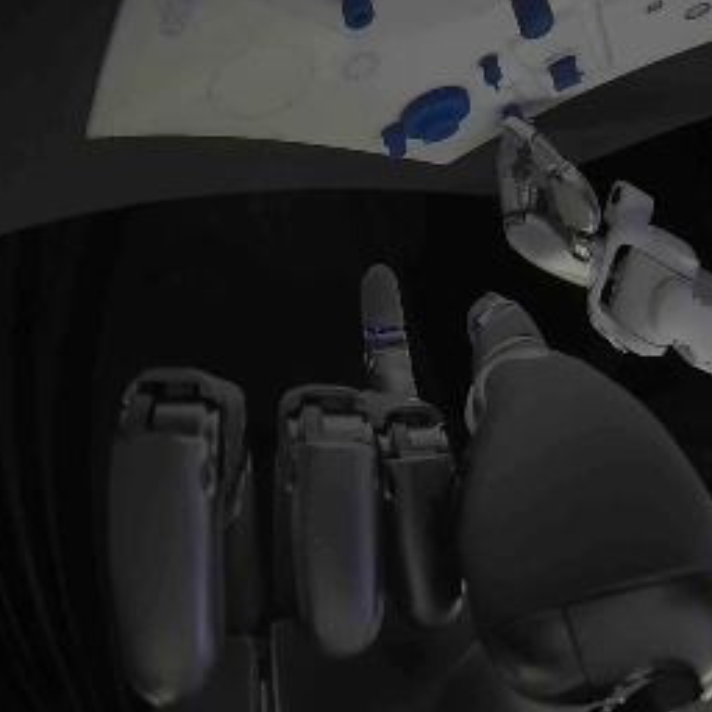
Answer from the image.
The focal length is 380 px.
Quick sanity check: the spot at x=385, y=154 more than 200 millimetres out from the camera? Reply YES or NO. YES
How do the spot at x=482, y=129 and the spot at x=368, y=29 compare, which is closer to the camera? the spot at x=368, y=29
Need the closer of the spot at x=699, y=237 and the spot at x=646, y=48 to the camera. the spot at x=646, y=48
Taking depth into account, what's the distance between the spot at x=385, y=154 and the spot at x=646, y=48? 278 millimetres
For my depth test, please say which of the spot at x=223, y=31 and the spot at x=223, y=120 is the farther object. the spot at x=223, y=120
How far is the spot at x=223, y=31 from the spot at x=223, y=120? 74 millimetres
